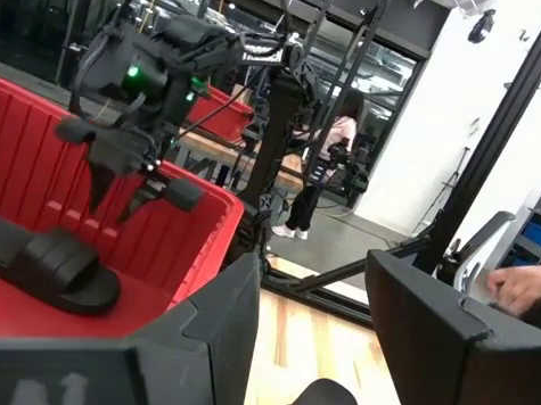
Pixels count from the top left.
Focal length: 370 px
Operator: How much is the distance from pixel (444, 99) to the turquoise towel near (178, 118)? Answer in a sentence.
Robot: I can't spot any turquoise towel.
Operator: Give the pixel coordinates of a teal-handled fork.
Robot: I don't see any teal-handled fork in this image.
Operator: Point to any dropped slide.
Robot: (24, 257)
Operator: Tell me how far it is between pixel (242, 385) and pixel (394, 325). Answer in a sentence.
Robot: The vector from pixel (242, 385) to pixel (394, 325) has a length of 3.7 cm.
